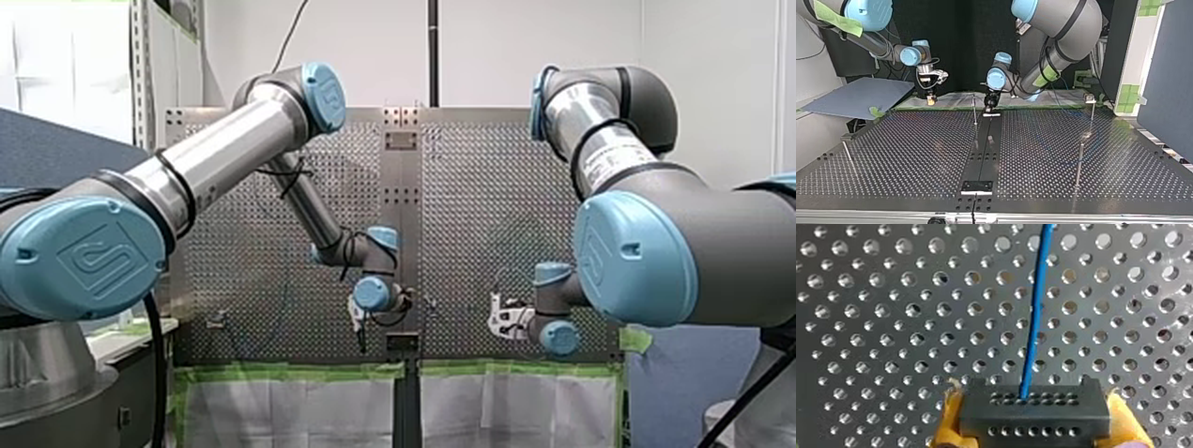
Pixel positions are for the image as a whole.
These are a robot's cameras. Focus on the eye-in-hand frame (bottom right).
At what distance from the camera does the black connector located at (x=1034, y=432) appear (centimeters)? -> 12.5 cm
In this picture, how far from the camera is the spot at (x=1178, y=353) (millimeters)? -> 264 mm
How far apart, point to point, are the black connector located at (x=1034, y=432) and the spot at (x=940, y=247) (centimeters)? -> 16.6 cm
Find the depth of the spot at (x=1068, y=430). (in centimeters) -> 12.1 cm
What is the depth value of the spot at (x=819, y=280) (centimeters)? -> 28.0 cm
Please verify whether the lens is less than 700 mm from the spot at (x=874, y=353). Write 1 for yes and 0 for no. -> 1
